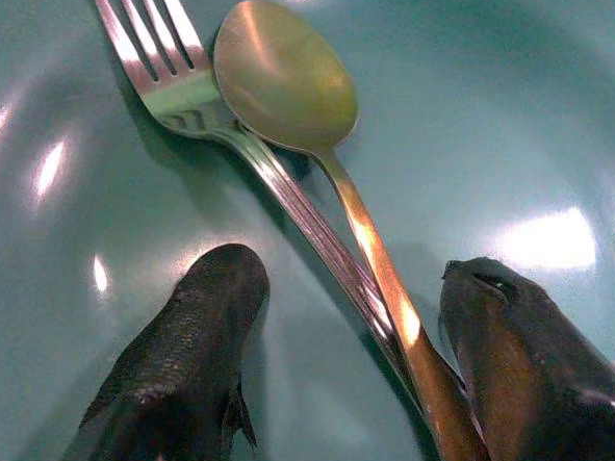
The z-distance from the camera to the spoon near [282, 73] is 12 cm.
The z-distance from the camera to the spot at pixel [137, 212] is 11 cm.
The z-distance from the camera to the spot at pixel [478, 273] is 9 cm.
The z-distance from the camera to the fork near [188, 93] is 12 cm.
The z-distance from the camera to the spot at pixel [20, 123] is 10 cm.
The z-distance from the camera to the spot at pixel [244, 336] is 9 cm.
